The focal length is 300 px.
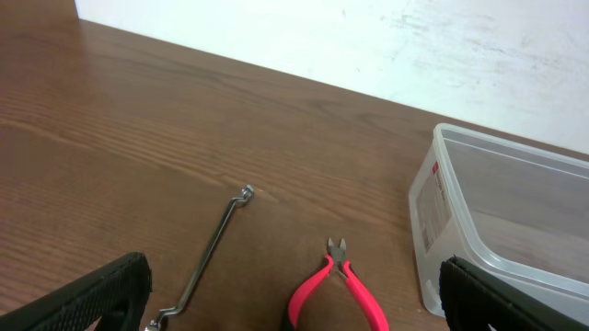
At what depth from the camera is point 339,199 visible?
35.2 cm

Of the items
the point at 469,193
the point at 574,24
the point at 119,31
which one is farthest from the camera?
the point at 119,31

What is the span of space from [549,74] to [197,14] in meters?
0.627

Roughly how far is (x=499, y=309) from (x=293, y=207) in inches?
10.43

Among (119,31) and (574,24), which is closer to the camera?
(574,24)

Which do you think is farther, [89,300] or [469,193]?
[469,193]

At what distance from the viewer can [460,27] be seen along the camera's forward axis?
48.4 centimetres

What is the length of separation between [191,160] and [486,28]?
498mm

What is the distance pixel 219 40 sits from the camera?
568 mm

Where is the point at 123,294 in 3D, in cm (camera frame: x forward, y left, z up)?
(8.2, 4.8, -3.6)

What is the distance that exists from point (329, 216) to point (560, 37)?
48.4 cm

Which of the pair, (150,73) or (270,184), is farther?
(150,73)

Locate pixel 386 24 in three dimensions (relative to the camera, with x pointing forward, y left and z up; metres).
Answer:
(0.498, -0.150, 0.238)

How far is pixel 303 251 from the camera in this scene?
28.8cm

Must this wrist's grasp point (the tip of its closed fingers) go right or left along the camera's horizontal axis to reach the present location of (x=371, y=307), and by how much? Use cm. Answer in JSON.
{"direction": "right", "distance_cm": 6.3}

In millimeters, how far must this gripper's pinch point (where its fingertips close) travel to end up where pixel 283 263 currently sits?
188

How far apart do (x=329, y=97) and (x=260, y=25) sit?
179 mm

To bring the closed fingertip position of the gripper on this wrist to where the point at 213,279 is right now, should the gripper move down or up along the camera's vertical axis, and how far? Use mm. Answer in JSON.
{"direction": "down", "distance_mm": 61}

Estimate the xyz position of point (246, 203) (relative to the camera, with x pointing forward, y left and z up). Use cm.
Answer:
(31.9, 5.4, -4.0)

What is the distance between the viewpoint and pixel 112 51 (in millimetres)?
528

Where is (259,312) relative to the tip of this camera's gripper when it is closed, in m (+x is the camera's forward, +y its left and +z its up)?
(0.141, 0.029, -0.082)

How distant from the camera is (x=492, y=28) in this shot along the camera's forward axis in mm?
477

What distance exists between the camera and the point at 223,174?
0.346 meters

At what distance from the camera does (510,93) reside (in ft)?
1.742

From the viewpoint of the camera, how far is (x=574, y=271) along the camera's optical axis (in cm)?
33.6

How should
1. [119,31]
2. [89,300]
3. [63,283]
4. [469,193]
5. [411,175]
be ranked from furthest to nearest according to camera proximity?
[119,31] → [411,175] → [469,193] → [63,283] → [89,300]

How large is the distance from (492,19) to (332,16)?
25.4 cm
